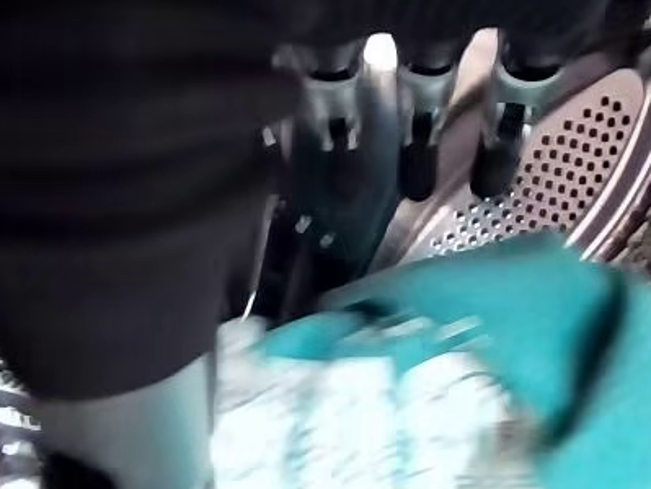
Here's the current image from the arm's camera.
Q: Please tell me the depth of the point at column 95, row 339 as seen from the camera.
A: Around 6.4 cm.
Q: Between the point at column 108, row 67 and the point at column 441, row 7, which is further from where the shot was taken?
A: The point at column 441, row 7.
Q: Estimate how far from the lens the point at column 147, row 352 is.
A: Around 6.7 cm.
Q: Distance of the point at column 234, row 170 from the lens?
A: Around 6.3 cm.
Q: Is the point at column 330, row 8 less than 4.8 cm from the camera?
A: No.
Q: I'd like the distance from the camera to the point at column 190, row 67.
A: Around 5.5 cm.
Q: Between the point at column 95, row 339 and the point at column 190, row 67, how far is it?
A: Around 3.4 cm.
